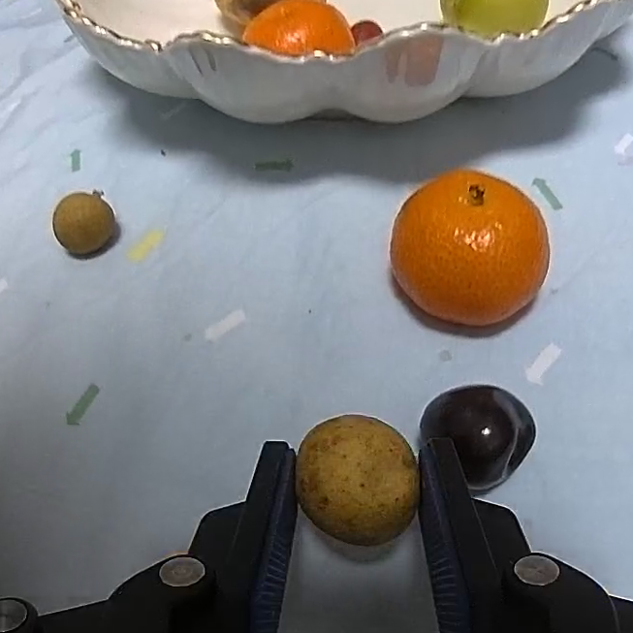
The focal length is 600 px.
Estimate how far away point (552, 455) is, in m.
0.15
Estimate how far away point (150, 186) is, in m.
0.22
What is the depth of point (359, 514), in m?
0.11
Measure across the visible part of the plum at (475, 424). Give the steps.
True size ≈ 2.6 cm
Endpoints: (445, 392), (517, 468)
Size in pixels = √((517 − 445)² + (468 − 392)²) = 105 px
